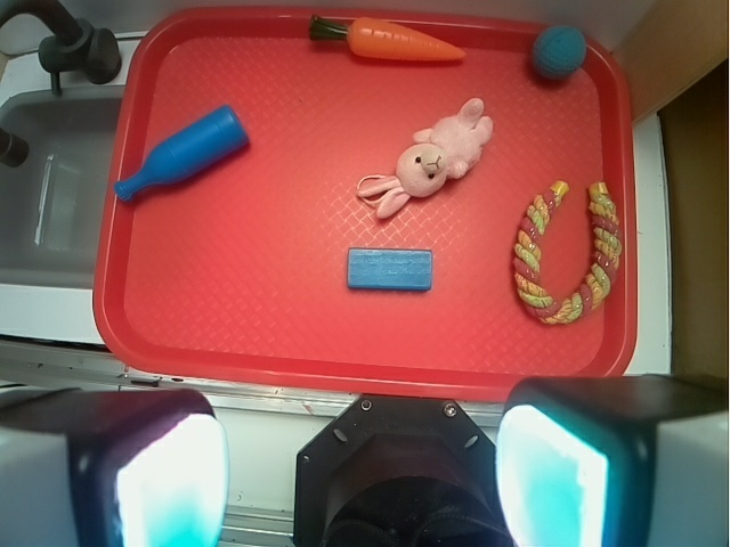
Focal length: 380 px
- Find the depth of the blue bottle. Give it in cm. No need to be exact. Don't use digits.
- Twenty-eight centimetres.
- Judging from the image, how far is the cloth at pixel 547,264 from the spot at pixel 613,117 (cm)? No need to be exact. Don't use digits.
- Can't see any cloth.
- Compute the depth of the flat blue block in camera coordinates. Give it in cm. No need to be exact. Don't use digits.
- Twenty-eight centimetres.
- Guess how far the small blue knitted ball is from the lens. Give it in cm. No need to be exact. Don't use digits.
- Twenty-eight centimetres.
- distance from camera to the toy carrot (cm)? No need to be exact. Don't use digits.
- Twenty-nine centimetres.
